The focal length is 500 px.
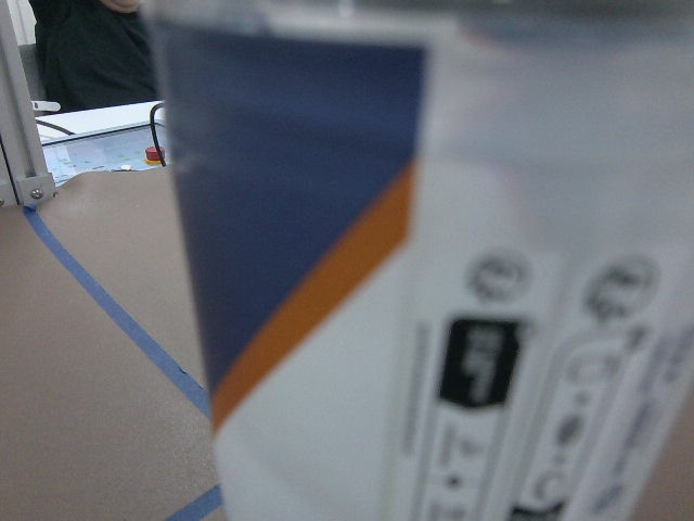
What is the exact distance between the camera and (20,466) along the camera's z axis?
9.34 inches

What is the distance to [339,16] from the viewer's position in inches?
5.51

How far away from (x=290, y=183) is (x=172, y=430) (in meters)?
0.183

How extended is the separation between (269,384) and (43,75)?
4.950ft

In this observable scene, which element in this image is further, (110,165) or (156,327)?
(110,165)

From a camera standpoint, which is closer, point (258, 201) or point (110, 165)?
point (258, 201)

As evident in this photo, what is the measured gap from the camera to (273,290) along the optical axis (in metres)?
0.132

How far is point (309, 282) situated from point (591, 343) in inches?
2.81

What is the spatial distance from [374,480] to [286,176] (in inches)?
3.13

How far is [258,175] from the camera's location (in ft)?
0.460

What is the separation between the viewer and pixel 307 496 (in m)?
0.130

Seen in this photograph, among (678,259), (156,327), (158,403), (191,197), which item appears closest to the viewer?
(678,259)

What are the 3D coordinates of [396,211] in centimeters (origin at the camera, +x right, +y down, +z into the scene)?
(1.2, -1.2, 11.9)

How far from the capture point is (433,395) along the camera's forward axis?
114 millimetres

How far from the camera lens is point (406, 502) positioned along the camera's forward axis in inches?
4.70

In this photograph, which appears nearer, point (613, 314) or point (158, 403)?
point (613, 314)

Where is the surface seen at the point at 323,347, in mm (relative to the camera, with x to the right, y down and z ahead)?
(-6, 20, 121)

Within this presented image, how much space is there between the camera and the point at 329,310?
0.120 m

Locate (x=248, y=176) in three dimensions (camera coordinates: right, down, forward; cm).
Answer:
(-2.8, -2.4, 14.3)

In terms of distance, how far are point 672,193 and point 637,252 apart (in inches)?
0.73

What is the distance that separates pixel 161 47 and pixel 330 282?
13.9 cm

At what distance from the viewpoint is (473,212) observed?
0.377 ft

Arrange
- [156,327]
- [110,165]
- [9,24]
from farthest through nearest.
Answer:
[110,165] → [9,24] → [156,327]
